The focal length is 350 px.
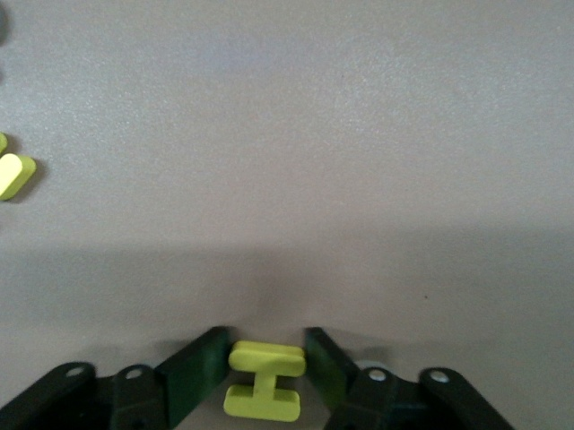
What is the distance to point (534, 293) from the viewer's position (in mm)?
145

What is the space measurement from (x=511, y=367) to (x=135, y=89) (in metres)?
0.19

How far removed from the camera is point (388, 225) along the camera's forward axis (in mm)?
141

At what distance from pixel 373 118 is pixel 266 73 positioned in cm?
4.5

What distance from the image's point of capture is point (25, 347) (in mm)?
144

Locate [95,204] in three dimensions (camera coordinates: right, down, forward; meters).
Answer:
(-0.078, -0.006, 0.139)

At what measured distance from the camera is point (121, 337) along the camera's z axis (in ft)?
0.47

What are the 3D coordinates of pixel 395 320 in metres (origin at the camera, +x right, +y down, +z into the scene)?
(0.044, 0.043, 0.145)

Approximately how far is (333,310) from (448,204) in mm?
64

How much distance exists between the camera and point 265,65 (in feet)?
0.44

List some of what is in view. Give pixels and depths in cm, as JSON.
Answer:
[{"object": "yellow letter", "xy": [265, 381], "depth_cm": 13.8}]

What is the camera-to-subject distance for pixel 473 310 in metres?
0.14

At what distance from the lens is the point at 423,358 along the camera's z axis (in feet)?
0.48

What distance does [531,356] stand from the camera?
0.485ft

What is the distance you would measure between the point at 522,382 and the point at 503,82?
127 millimetres
